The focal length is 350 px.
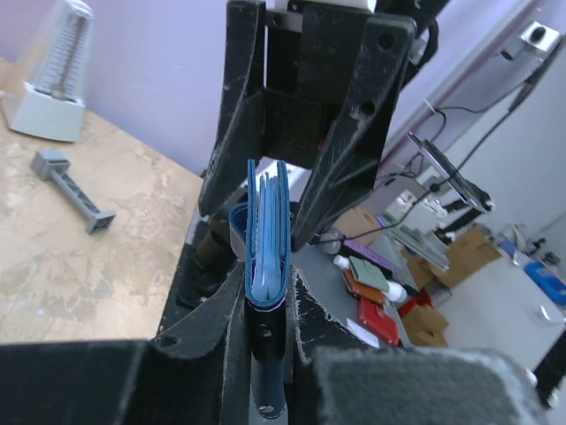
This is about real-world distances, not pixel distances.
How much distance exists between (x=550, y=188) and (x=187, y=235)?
2.82 m

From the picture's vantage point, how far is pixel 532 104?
2.11 meters

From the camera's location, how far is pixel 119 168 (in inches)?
24.10

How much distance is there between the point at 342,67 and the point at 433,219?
1.46 metres

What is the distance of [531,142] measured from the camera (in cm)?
226.8

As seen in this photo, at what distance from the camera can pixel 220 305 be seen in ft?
0.32

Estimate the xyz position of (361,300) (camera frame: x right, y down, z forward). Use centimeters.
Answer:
(16.8, 19.7, 79.6)

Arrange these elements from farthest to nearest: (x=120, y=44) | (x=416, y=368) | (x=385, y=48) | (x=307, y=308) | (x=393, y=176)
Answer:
(x=393, y=176), (x=120, y=44), (x=385, y=48), (x=307, y=308), (x=416, y=368)

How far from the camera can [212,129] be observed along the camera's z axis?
755 millimetres

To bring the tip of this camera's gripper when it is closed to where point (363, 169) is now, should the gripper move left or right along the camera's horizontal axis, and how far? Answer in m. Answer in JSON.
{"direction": "right", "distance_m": 0.053}

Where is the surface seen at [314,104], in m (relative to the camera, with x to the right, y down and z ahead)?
(0.016, -0.069, 0.214)

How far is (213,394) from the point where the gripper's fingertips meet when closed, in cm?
7.6

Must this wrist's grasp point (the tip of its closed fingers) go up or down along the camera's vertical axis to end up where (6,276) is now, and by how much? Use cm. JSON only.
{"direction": "down", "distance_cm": 4.0}

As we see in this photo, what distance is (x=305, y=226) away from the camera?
177 millimetres

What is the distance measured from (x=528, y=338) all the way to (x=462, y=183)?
7.102 feet

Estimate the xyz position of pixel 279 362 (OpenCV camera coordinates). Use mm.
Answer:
(-3, 49, 115)

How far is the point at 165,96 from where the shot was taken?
0.70 meters

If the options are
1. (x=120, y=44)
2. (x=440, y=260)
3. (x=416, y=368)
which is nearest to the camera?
(x=416, y=368)

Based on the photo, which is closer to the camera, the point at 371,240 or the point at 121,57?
the point at 121,57

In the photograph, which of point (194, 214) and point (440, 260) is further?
point (440, 260)

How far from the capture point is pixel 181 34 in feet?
2.11

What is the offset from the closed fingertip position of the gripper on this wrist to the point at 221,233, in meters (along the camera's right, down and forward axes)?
(-0.088, 0.001, 0.344)

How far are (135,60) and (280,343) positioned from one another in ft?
2.31

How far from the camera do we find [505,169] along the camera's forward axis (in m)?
2.38

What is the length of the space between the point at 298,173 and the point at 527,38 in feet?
1.67

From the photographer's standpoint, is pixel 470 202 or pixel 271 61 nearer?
pixel 271 61

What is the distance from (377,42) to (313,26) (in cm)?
4.3
